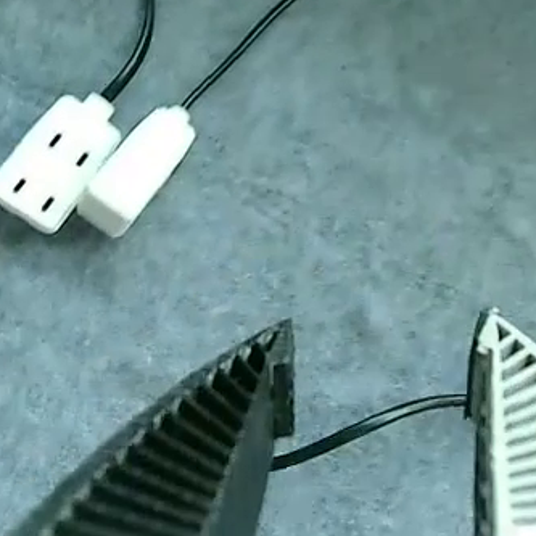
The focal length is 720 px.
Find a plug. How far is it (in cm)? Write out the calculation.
Position in the image: (39, 184)
Opposite edges: (15, 215), (103, 98)
Span in the image = √((103 − 15)² + (215 − 98)²) = 146 px
Actual span ≈ 5.6 cm
Distance = focal length × actual span ÷ span in the image = 720 × 5.6 ÷ 146 = 27.6 cm
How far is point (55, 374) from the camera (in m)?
0.28
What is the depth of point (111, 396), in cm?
28.6
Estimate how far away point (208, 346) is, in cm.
29.8
